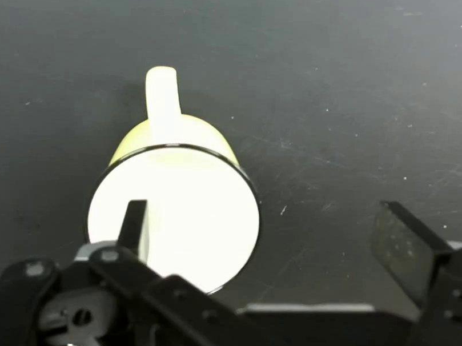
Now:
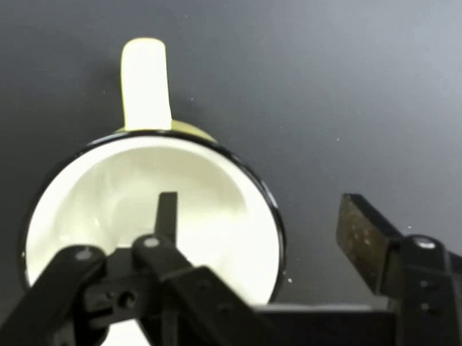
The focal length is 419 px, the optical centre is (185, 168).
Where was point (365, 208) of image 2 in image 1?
on the gripper
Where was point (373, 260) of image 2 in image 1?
on the gripper
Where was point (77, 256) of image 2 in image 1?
on the gripper
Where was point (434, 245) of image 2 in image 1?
on the gripper
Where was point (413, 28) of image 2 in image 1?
out of view
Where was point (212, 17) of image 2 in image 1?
out of view
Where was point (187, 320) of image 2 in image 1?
on the gripper
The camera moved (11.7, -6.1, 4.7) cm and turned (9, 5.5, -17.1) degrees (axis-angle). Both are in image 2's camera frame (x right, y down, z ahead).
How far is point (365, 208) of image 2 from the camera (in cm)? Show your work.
In image 1: it moves with the camera, so can't triangulate
Estimated depth: about 14.9 cm
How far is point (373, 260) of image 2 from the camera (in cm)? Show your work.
In image 1: it moves with the camera, so can't triangulate
Estimated depth: about 13.8 cm
